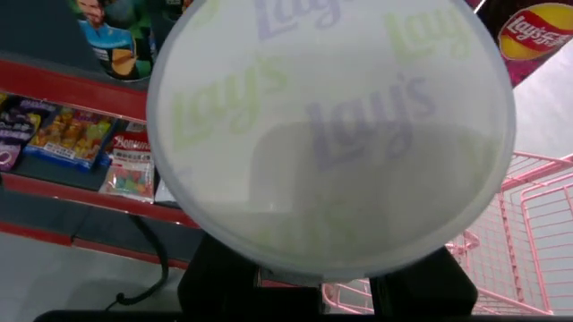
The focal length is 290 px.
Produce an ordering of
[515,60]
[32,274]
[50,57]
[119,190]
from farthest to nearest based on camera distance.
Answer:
[32,274] → [119,190] → [50,57] → [515,60]

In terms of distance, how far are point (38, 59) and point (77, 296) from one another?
3.252 ft

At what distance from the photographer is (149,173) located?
0.722 m

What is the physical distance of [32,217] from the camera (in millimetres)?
1042

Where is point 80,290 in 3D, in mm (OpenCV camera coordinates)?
(-721, 449, 1039)

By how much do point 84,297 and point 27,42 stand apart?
3.234 feet

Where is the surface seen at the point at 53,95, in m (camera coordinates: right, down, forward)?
(-0.286, -0.082, 0.364)

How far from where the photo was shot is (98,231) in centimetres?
104.9

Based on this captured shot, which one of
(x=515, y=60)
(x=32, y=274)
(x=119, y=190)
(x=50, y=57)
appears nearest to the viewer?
(x=515, y=60)

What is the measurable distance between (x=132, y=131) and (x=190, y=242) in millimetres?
478

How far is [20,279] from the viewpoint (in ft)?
3.377

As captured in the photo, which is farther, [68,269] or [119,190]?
[68,269]

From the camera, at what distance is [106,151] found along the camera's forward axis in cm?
74.5

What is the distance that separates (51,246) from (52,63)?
102.2 cm

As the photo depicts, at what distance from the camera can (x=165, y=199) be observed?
0.720 metres

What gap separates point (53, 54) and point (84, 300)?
39.13 inches

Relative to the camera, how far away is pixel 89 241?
3.395ft

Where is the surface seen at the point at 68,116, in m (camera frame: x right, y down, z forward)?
(-0.559, -0.116, 0.760)

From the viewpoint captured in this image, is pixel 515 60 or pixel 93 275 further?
pixel 93 275

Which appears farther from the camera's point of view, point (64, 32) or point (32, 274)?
point (32, 274)

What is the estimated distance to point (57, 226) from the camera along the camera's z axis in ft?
3.416

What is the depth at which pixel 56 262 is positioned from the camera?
1063mm

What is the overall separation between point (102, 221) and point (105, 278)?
0.206 m
